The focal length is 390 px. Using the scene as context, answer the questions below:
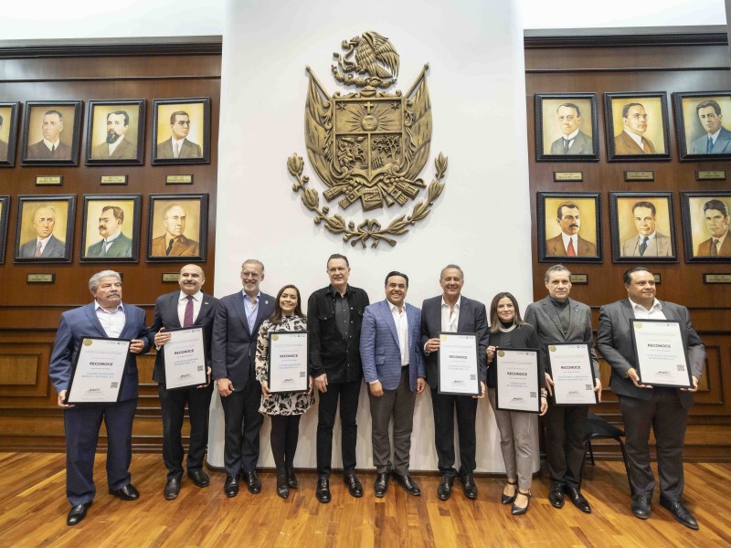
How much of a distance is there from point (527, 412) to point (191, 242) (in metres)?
3.69

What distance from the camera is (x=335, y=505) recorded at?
2842 millimetres

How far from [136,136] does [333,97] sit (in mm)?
2385

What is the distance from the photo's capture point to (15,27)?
4762 mm

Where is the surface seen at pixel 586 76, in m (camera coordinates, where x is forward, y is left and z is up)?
(4.41, -2.47, 2.22)

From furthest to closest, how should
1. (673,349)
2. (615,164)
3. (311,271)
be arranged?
(615,164), (311,271), (673,349)

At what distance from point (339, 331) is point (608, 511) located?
2311 mm

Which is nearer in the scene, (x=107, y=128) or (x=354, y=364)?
(x=354, y=364)

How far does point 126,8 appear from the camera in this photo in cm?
472

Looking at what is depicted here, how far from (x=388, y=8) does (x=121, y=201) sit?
3.50 metres

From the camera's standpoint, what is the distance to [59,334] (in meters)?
2.77

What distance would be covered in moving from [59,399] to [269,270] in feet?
5.74

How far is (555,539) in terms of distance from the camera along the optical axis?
7.93 ft

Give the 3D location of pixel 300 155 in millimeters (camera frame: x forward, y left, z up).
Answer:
(3771, 627, 1135)

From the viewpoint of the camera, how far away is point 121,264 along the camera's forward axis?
4.33 m

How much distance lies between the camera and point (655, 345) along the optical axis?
8.89 feet

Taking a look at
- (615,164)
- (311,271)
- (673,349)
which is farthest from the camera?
(615,164)

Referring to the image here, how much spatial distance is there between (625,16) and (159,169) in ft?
18.3

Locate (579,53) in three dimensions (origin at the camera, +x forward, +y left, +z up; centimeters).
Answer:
(444, -242, 249)

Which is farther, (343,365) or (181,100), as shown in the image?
(181,100)

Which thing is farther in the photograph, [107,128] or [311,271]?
[107,128]

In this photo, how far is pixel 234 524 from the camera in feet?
8.42

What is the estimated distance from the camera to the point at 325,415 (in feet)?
10.2
